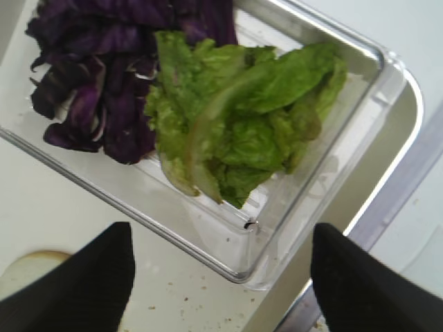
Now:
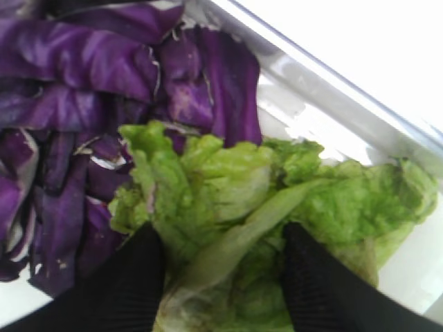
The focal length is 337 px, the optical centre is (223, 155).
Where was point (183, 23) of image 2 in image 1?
out of view
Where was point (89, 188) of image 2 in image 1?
[136, 93]
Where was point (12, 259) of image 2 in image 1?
[93, 139]
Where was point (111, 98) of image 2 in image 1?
[145, 32]
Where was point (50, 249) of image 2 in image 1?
[117, 127]
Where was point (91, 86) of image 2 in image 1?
[134, 21]
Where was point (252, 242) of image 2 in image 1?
[232, 96]
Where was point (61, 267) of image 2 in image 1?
[126, 134]
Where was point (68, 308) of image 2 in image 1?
on the gripper
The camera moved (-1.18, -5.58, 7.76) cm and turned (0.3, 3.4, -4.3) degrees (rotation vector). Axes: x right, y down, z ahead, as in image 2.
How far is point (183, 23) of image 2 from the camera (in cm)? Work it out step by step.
In image 1: out of view, so can't triangulate
Depth by eye ≈ 11.5 cm
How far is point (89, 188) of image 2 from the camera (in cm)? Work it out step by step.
In image 1: (136, 93)
Lens distortion: small
With the camera's turn undone = (136, 93) rotated by (-0.3, -3.4, 4.3) degrees = (119, 87)
Shift in y = 87 − 188 = -101 px
Pixels from centre = 87 − 155 = -68 px
Depth = (focal length × move down − pixels from centre × move ahead) / shift = (337 × (-5.58) − (-68) × 7.76) / (-101) = (-1880.46 − (-527.68)) / (-101) = -1352.78 / (-101) = 13.4 cm
